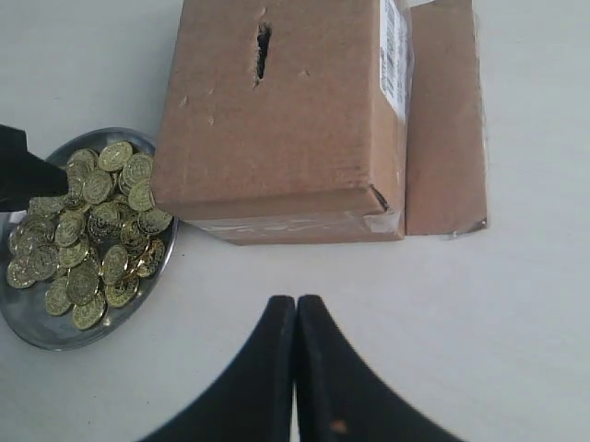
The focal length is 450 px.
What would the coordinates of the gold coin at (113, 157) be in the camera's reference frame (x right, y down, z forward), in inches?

(-6.6, -1.7, 16.9)

